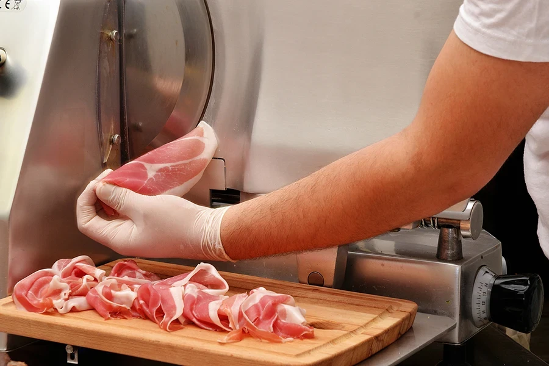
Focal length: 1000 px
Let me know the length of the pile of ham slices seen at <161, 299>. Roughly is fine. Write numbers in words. Three hundred fourteen millimetres.
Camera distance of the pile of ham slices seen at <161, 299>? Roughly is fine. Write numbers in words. One thousand thirty-three millimetres.
